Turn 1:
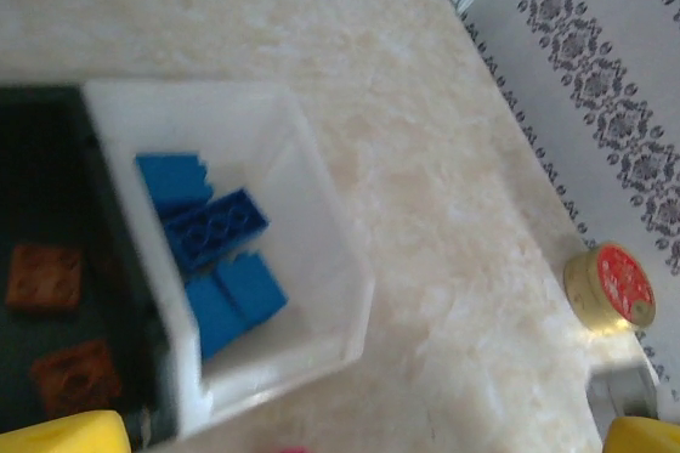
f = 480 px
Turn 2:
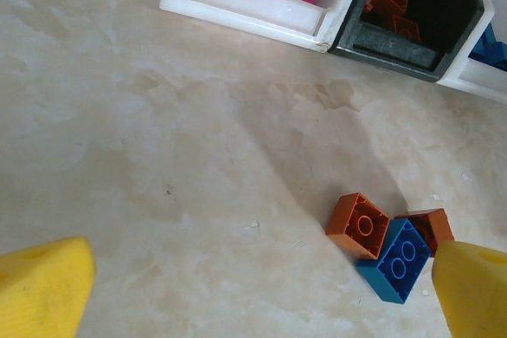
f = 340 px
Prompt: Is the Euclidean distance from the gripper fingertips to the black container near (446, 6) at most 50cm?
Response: yes

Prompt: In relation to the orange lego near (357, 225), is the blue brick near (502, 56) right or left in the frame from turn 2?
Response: right

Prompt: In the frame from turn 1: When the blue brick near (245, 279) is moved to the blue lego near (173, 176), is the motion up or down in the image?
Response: up

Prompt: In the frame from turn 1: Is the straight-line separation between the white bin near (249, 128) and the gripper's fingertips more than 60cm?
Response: no

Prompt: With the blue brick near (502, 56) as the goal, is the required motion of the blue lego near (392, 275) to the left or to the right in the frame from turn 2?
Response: right

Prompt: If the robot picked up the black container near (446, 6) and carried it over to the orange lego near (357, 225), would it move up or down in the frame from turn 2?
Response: down

